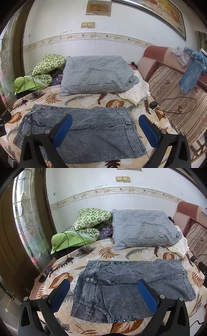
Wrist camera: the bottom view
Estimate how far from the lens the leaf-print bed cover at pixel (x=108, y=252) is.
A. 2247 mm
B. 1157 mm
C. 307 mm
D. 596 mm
D. 596 mm
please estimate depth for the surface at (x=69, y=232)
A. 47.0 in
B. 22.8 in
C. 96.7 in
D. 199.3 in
B. 22.8 in
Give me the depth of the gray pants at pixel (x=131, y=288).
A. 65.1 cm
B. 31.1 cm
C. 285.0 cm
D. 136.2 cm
B. 31.1 cm
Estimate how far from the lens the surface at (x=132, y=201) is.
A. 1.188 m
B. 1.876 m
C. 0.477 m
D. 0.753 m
D. 0.753 m
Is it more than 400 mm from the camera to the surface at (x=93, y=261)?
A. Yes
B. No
A. Yes
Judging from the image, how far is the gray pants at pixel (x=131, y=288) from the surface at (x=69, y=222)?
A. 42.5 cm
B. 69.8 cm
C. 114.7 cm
C. 114.7 cm
